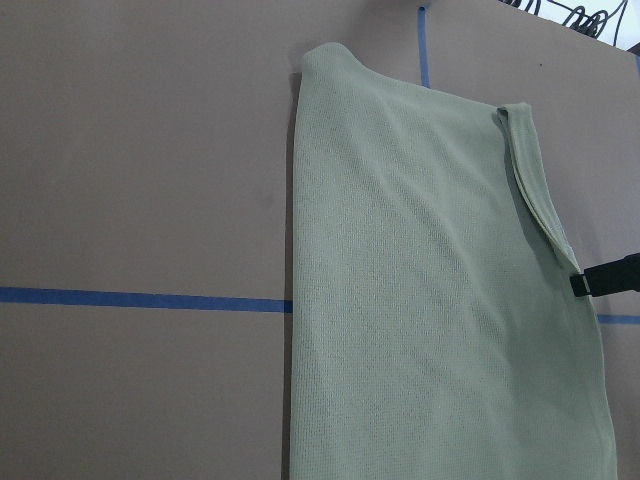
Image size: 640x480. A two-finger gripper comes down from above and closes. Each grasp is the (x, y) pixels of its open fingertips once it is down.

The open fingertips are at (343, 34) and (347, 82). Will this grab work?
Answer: Yes

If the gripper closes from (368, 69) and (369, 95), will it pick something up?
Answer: No

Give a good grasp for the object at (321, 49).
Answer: [[336, 37], [338, 73]]

